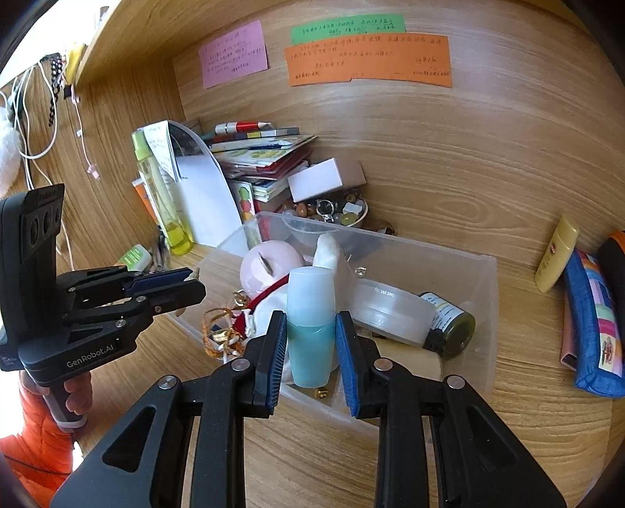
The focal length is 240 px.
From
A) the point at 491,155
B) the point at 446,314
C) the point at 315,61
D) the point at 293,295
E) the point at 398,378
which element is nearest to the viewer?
the point at 398,378

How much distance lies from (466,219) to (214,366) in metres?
0.343

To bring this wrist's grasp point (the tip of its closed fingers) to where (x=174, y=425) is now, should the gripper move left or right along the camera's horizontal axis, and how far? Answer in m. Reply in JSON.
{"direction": "left", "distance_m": 0.041}

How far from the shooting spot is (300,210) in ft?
0.943

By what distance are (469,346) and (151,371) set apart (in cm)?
31.5

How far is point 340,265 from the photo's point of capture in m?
0.151

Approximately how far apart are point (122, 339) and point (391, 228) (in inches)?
12.82

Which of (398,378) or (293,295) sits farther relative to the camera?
(293,295)

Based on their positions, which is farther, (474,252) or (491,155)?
(474,252)

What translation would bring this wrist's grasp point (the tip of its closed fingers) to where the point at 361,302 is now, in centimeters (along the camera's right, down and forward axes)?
(3.2, -1.0, 1.8)

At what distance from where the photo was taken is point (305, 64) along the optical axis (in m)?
0.239

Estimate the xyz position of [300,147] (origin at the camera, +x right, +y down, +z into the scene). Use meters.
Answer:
(-0.011, -0.147, 0.293)

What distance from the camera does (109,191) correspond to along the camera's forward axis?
0.988 ft

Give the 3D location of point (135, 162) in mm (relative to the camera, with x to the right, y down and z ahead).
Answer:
(-315, -177, 330)

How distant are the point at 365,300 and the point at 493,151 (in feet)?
0.775

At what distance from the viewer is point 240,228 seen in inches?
10.25

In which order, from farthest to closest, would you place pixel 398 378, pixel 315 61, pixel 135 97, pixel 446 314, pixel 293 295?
pixel 135 97 → pixel 315 61 → pixel 446 314 → pixel 293 295 → pixel 398 378

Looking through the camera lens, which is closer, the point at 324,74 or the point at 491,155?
the point at 491,155

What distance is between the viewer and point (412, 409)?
5.5cm

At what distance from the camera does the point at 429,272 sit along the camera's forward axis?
20.3cm

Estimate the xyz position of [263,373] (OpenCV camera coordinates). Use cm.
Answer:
(-1.5, 3.8, 7.5)

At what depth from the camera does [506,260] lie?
0.836 feet

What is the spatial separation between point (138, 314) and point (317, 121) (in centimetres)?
30.3

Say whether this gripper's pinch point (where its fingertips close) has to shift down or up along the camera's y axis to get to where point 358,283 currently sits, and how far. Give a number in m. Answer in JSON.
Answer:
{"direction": "up", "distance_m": 0.021}

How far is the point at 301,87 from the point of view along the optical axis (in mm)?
266

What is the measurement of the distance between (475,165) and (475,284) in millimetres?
147

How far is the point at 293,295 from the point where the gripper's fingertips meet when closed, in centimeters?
2.3
